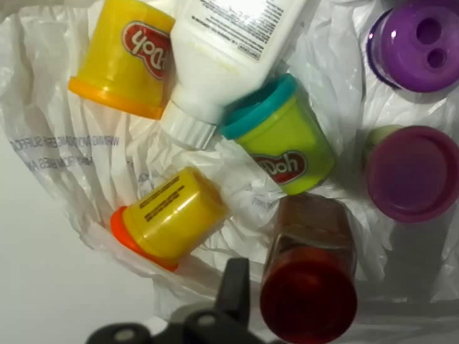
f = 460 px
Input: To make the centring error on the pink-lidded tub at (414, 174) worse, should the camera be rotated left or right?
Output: Left
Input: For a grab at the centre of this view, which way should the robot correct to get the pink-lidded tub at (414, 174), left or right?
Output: Right
